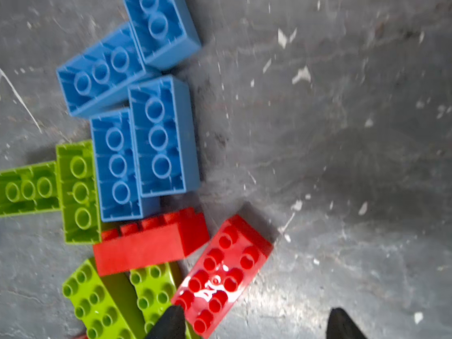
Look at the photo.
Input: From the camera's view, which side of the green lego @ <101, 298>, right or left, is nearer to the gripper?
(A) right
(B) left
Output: (A)
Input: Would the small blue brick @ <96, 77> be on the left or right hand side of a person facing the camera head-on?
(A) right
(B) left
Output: (A)
